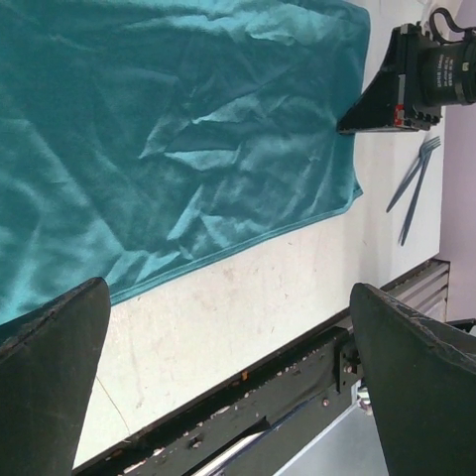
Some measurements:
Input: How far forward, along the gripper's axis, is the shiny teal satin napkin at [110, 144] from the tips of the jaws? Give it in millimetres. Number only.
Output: 163
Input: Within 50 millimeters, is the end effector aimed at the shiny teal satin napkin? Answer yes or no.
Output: No
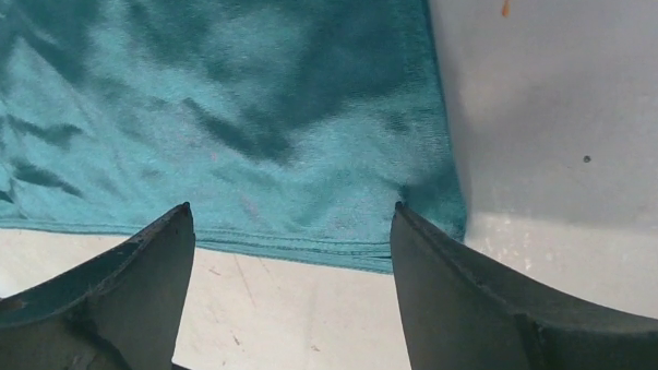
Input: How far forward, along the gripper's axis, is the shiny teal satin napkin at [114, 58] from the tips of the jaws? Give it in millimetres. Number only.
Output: 62
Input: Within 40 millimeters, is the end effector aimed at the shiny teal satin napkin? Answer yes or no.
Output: No
